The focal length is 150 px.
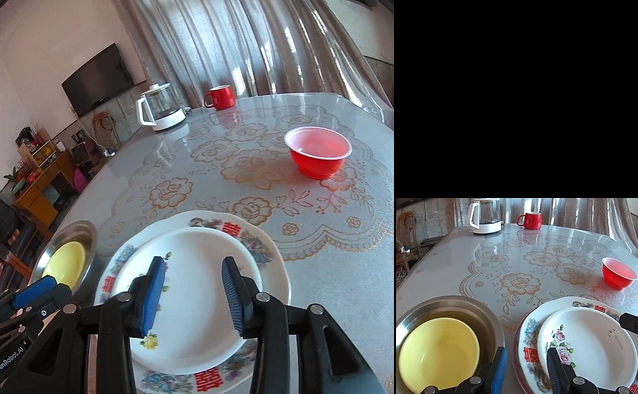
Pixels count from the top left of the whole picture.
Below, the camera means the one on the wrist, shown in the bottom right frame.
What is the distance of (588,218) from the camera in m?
1.499

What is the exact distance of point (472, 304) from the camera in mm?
213

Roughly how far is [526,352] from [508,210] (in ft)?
5.964

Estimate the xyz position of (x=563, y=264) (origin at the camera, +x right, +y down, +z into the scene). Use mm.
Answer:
(138, -96, 433)

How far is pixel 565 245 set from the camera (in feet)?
1.854

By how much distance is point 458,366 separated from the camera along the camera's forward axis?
18.2cm

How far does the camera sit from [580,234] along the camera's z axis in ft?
2.442

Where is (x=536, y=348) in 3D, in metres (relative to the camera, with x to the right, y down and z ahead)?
(0.024, 0.065, 0.182)

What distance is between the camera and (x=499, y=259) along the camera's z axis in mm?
437

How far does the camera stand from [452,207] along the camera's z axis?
1593 millimetres

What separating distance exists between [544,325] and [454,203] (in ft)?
6.355

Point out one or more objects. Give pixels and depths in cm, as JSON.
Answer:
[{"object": "large plate", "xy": [527, 336], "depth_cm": 18.9}, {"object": "steel basin", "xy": [487, 316], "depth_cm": 19.6}, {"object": "kettle", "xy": [484, 215], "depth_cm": 58.2}, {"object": "yellow bowl", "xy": [439, 356], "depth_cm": 19.0}, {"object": "red mug", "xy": [530, 220], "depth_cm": 67.9}]

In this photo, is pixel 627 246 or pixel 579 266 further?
pixel 627 246

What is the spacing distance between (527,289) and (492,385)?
0.267 meters

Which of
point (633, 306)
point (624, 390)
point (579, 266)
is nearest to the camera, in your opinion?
point (624, 390)

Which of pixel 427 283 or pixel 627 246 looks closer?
pixel 427 283

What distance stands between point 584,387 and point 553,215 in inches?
76.29

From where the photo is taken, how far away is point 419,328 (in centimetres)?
18.4
